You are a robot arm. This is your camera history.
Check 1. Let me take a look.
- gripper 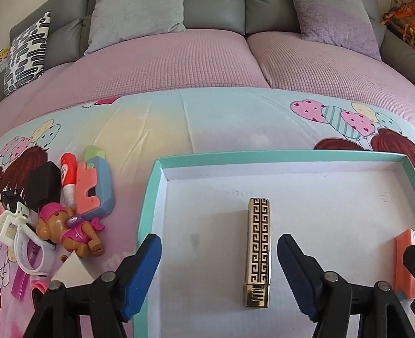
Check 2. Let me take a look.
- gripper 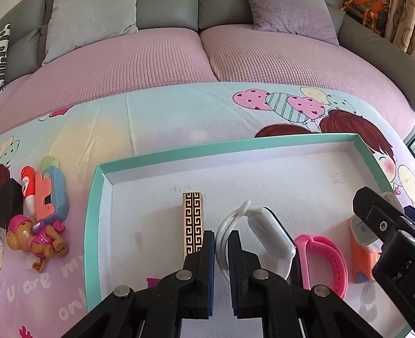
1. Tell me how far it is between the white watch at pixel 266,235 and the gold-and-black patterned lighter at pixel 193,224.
5.4 centimeters
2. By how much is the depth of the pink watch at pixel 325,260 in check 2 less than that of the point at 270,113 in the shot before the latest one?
11.1 centimeters
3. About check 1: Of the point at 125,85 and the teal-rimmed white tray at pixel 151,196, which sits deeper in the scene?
the point at 125,85
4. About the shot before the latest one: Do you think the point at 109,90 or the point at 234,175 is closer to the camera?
the point at 234,175
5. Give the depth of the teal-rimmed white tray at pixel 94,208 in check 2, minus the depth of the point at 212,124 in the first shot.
-9.2 centimeters
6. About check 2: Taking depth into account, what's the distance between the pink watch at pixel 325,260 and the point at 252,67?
38.5 centimeters
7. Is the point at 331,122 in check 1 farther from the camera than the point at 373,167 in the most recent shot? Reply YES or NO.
YES
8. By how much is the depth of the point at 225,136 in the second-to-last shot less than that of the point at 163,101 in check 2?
4.7 centimeters
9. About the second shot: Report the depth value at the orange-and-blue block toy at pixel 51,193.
16.1 centimeters
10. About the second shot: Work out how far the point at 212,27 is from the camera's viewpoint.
68.5 centimeters
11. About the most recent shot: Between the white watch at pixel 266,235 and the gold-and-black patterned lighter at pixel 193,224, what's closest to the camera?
the white watch
